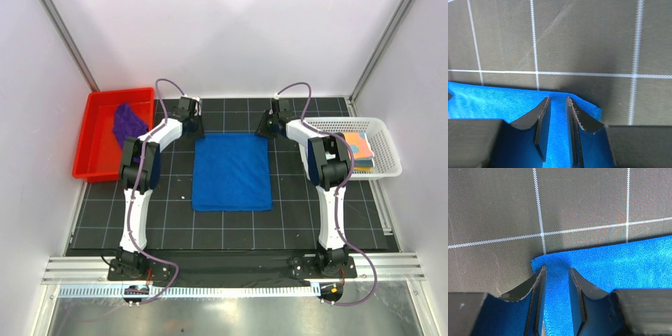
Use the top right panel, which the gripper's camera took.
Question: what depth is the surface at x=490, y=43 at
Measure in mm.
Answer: 191

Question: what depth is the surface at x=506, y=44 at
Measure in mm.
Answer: 178

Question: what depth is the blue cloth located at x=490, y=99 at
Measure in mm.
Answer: 207

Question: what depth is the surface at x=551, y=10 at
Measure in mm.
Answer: 141

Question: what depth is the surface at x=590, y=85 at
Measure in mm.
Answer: 140

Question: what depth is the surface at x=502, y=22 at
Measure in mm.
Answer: 173

